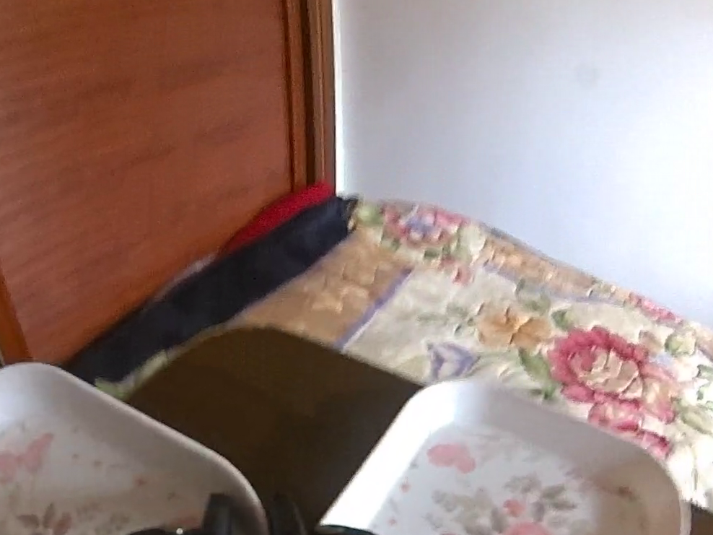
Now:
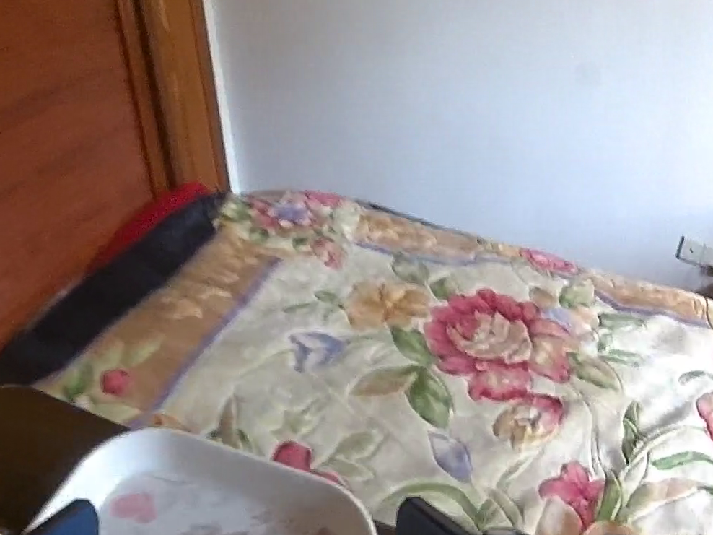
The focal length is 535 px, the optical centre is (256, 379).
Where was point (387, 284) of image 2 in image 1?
[513, 308]
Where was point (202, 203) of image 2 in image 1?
[337, 202]
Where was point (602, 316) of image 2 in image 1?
[700, 367]
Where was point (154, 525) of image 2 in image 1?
[475, 474]
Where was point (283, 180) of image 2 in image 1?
[390, 197]
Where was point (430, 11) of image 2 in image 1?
[555, 52]
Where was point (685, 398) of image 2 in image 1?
out of view
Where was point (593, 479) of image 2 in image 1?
hidden
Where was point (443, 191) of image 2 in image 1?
[546, 229]
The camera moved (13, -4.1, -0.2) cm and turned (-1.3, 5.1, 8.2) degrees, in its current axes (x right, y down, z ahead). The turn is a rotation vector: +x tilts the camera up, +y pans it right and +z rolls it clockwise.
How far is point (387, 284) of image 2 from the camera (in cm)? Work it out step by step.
In image 1: (513, 308)
Lens distortion: too large to triangulate
Depth by eye ~ 92.7 cm
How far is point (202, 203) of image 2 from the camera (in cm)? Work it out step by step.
In image 1: (337, 202)
Lens distortion: too large to triangulate
Depth by eye ~ 105.9 cm
